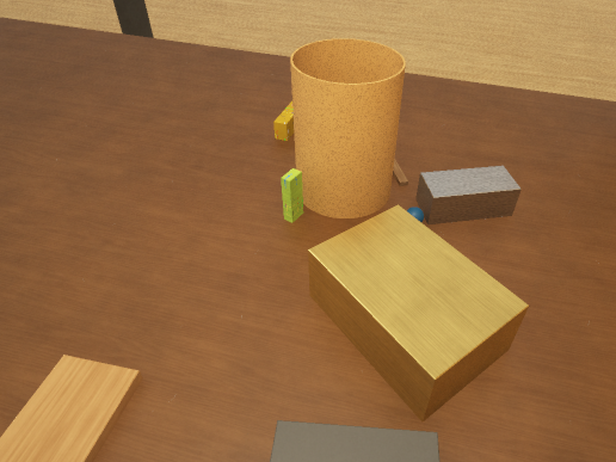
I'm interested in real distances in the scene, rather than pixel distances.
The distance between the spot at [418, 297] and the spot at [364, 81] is 330 millimetres.
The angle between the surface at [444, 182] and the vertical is 90°.
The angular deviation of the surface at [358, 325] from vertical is 0°.
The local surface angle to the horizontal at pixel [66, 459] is 0°.
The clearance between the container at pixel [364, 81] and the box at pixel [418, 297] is 72 millimetres.
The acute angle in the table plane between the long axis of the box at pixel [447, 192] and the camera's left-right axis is 7°.
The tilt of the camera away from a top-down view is 47°.
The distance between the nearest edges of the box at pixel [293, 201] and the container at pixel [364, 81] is 12 millimetres.
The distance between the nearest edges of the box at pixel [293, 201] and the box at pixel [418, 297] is 114 millimetres.
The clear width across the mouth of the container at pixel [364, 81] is 131 millimetres.
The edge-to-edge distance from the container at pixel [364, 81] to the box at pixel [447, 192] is 37 millimetres.
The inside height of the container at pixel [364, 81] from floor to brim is 187 millimetres.
